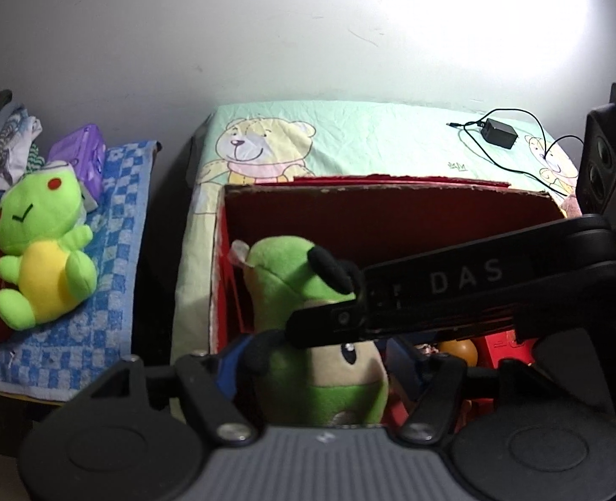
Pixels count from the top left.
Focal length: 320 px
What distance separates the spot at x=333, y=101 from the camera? About 53.4 cm from the camera.
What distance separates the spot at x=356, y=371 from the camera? About 13.4 cm from the camera.
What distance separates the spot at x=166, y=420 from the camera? About 6.0 cm from the camera.
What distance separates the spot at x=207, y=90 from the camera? About 48.9 cm from the camera.
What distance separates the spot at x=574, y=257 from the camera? About 6.1 cm from the camera.
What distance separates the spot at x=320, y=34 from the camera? About 43.5 cm from the camera.
